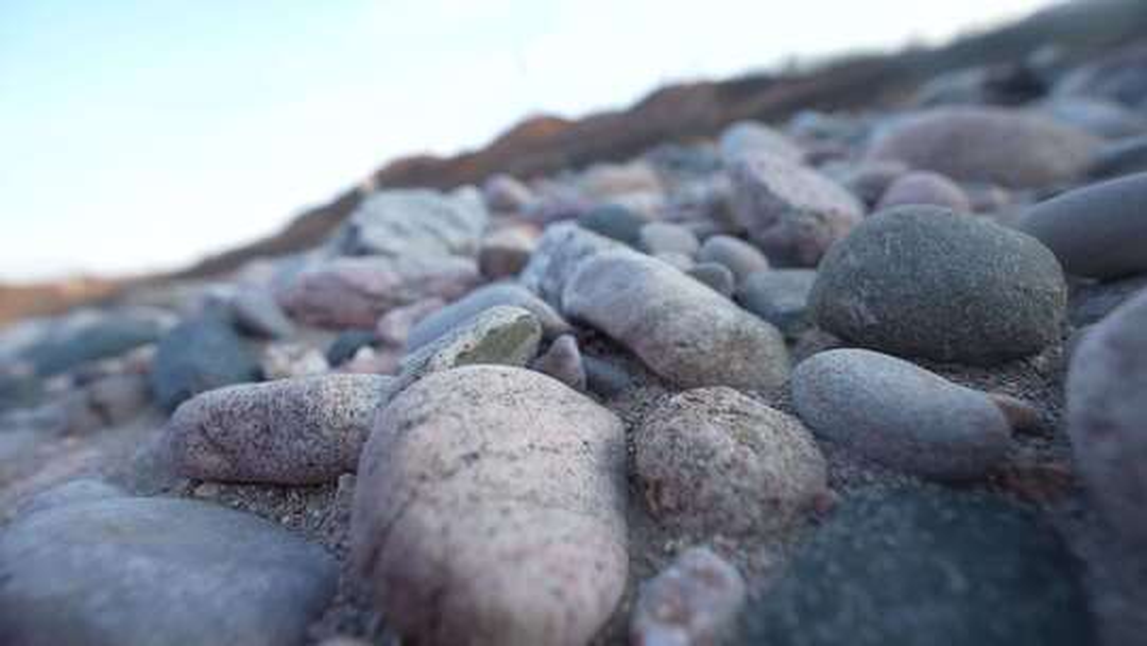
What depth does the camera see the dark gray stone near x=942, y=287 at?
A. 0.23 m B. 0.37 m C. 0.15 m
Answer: A
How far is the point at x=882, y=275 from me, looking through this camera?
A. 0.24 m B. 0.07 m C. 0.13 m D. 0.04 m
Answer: A
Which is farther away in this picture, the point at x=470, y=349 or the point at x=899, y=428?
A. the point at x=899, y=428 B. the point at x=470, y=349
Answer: B
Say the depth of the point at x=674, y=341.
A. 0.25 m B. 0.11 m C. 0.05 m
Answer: A
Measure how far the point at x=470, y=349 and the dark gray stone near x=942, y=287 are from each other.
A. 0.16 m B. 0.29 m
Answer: A
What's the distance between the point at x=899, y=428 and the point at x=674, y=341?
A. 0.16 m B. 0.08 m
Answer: B
